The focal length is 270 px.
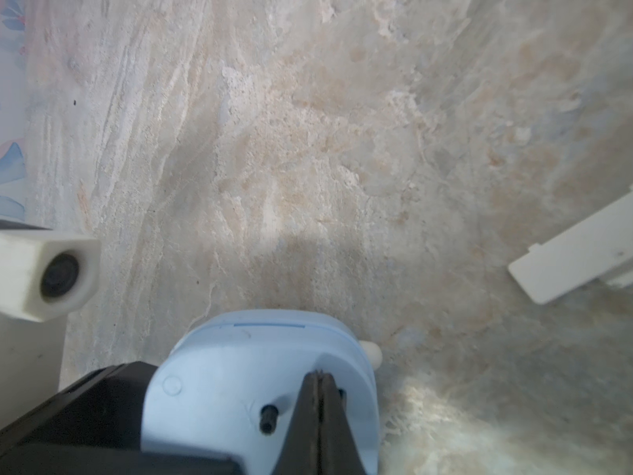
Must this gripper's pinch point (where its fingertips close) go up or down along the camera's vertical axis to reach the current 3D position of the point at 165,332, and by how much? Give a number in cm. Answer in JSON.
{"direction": "down", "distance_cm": 2.2}

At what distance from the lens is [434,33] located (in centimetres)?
12.2

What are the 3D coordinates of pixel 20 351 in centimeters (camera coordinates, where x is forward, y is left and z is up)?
(11.4, 12.3, -4.4)

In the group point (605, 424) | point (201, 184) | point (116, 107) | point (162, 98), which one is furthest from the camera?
point (116, 107)

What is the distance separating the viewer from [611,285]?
90 mm

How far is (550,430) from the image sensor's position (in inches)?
3.84

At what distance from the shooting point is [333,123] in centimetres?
14.8

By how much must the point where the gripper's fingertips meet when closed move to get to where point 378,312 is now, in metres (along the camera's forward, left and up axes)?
(0.037, -0.028, 0.016)

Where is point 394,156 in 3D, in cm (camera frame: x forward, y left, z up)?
(13.0, -3.9, 3.7)

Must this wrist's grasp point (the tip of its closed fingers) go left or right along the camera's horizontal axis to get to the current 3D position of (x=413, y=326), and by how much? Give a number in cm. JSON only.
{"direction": "right", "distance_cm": 4.2}

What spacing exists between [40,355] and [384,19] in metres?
0.222

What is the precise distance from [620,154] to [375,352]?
115mm

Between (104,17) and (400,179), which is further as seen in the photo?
(104,17)

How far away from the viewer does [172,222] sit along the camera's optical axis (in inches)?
8.71

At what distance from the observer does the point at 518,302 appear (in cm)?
10.4

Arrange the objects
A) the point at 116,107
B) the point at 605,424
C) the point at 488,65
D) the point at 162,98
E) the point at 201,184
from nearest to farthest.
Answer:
the point at 605,424 → the point at 488,65 → the point at 201,184 → the point at 162,98 → the point at 116,107

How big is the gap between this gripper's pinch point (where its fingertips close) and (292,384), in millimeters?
12

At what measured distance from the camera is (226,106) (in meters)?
0.192

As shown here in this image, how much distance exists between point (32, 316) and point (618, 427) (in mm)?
218

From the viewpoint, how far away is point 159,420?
0.320ft

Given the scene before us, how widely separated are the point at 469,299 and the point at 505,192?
44mm

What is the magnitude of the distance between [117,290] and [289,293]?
207 mm

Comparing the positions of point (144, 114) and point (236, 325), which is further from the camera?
point (144, 114)

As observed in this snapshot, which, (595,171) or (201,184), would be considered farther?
(201,184)

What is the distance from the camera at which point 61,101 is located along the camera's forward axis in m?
0.346

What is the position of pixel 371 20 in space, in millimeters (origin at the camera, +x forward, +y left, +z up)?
(138, -29, 105)

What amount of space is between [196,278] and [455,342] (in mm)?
177
